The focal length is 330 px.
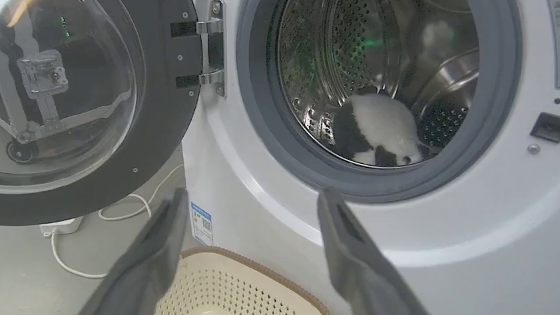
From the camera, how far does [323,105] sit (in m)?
0.694

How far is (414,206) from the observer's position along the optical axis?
40.1cm

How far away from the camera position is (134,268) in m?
0.073

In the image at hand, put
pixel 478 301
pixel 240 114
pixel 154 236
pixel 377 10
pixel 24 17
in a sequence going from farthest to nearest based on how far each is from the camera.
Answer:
pixel 377 10 → pixel 240 114 → pixel 478 301 → pixel 24 17 → pixel 154 236

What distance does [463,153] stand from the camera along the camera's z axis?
0.346m

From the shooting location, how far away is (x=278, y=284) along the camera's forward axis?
0.539 m

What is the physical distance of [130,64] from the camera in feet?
1.279

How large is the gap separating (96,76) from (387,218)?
401 mm

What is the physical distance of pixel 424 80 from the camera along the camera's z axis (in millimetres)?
710

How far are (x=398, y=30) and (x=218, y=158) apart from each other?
1.484 feet

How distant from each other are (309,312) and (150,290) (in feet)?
1.618

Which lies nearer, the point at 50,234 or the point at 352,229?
the point at 352,229

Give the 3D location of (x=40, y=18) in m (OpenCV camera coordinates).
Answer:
(-0.259, -0.152, 0.331)

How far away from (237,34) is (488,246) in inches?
15.93

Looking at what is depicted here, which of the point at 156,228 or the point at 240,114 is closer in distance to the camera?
the point at 156,228

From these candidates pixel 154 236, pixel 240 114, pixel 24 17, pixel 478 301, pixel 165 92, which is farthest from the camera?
pixel 240 114

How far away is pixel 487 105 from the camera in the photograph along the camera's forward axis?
318 mm

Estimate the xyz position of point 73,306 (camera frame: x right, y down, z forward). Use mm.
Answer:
(-430, 311, 612)

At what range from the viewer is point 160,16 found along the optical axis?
16.85 inches

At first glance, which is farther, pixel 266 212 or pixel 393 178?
pixel 266 212

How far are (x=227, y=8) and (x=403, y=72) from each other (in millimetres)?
424

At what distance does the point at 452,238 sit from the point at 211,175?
40.4 cm

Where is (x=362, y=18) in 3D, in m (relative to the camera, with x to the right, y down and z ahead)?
(0.170, -0.290, 0.720)
